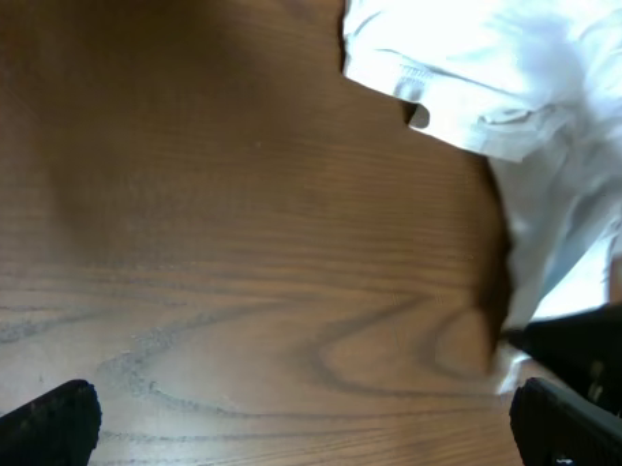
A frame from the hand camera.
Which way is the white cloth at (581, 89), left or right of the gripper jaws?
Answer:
Right.
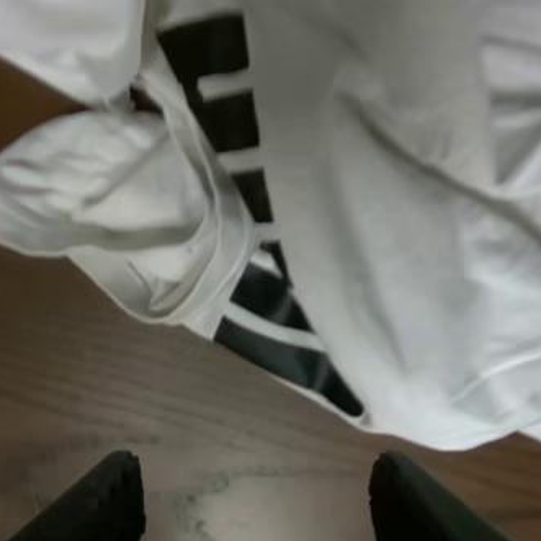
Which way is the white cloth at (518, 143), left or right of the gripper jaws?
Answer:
Right.
